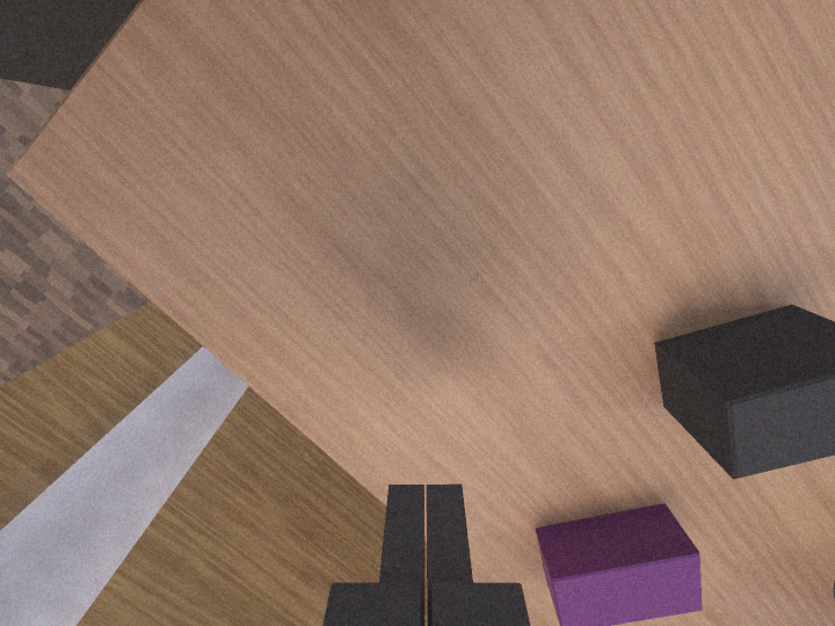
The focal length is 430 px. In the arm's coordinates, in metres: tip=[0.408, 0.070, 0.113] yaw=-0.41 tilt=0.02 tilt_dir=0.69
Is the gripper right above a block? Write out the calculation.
Block: pixel (621, 567)
Where the gripper would land: (423, 404)
Gap right in the image ~ 0.086 m
Gap up in the image ~ -0.066 m
Image right, in the arm's axes = (cos(yaw), sin(yaw)) = (cos(-0.41), sin(-0.41)) = (0.917, -0.399)
Image up, in the arm's axes = (-sin(yaw), cos(yaw)) = (0.399, 0.917)
Move = gap right * image right + gap up * image up = 0.086 * (0.917, -0.399) + (-0.066) * (0.399, 0.917) = (0.053, -0.095) m
Goal = tip + move = (0.408, 0.070) + (0.053, -0.095) = (0.461, -0.025) m
Length of the move = sqrt(0.053**2 + (-0.095)**2) = 0.109 m
Lined up (within 0.02 m)? 0.109 >= 0.02, so no
